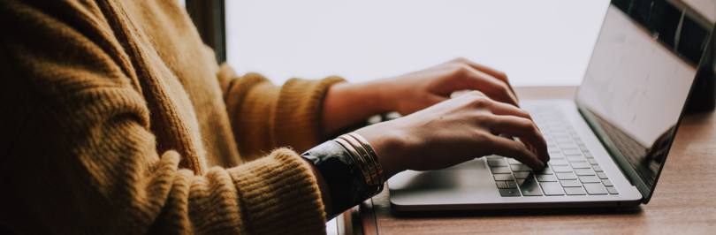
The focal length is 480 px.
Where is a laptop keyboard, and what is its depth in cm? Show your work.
Location: (559, 168)
Endpoints: (488, 164), (597, 162)
Size in pixels = √((597 − 488)² + (164 − 162)²) = 109 px
Actual size ≈ 10.0 cm
Depth = focal length × actual size ÷ size in pixels = 480 × 10.0 ÷ 109 = 44.0 cm
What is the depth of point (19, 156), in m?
0.313
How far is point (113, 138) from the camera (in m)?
0.327
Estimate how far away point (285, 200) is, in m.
0.360
